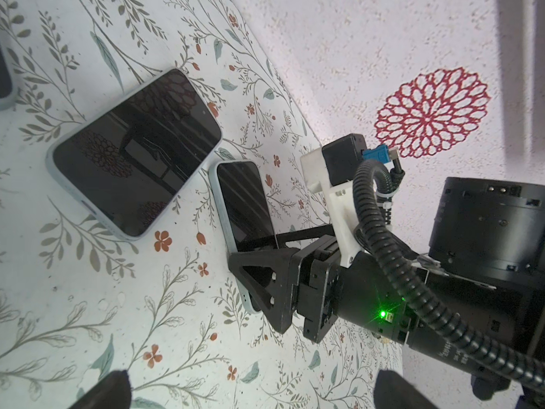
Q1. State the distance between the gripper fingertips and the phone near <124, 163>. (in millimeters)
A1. 163 mm.

